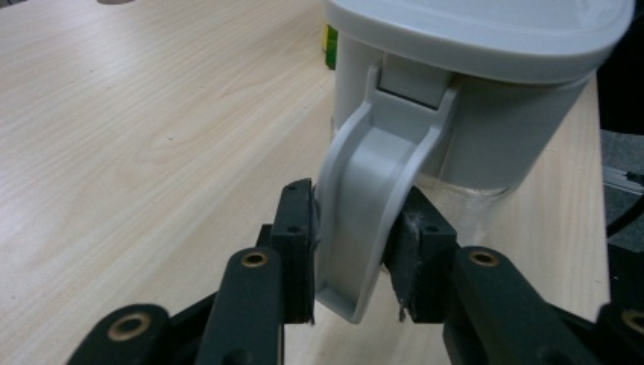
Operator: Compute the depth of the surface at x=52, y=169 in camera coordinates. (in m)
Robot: Relative to the camera, the surface at x=52, y=169 sits at a depth of 0.199 m.
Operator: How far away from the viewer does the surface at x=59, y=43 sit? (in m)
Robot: The surface at x=59, y=43 appears at a camera distance of 0.312 m.
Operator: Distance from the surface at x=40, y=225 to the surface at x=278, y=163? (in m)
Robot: A string stretched from the surface at x=278, y=163 to the surface at x=40, y=225 would measure 0.130 m.
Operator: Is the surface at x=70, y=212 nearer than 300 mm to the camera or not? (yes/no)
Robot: yes
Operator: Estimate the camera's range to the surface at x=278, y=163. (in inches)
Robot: The surface at x=278, y=163 lies at roughly 8.1 in from the camera.
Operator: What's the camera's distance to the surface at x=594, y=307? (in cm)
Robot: The surface at x=594, y=307 is at a depth of 14.6 cm.
